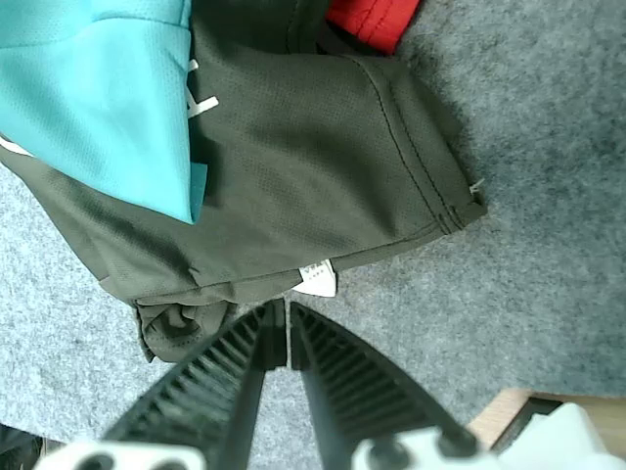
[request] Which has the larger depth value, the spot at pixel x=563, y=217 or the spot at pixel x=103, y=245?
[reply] The spot at pixel x=103, y=245
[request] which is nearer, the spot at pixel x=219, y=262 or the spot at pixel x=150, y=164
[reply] The spot at pixel x=150, y=164
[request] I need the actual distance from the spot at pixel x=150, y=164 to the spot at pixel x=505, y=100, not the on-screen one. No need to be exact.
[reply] 6 in
